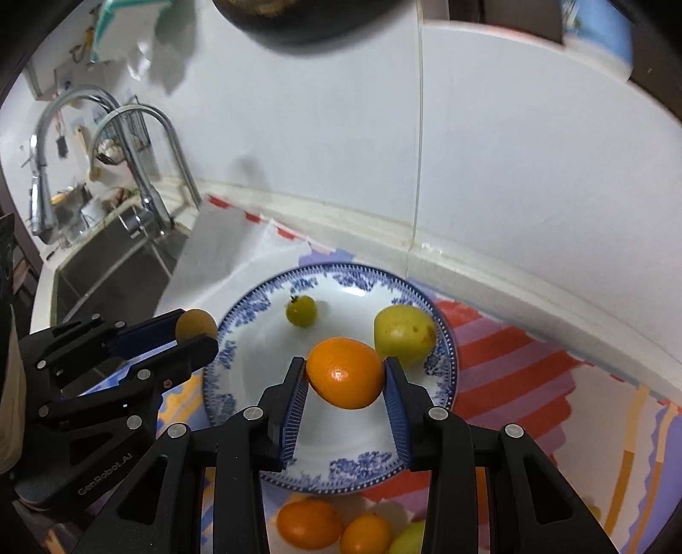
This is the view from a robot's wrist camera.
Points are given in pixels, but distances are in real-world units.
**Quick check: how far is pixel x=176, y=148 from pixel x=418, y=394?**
29.9 cm

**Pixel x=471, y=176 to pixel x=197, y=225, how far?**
27.8 cm

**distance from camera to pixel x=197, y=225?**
25.8 cm

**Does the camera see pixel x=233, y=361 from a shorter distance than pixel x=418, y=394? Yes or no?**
no

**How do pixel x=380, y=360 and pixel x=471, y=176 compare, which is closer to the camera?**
pixel x=380, y=360

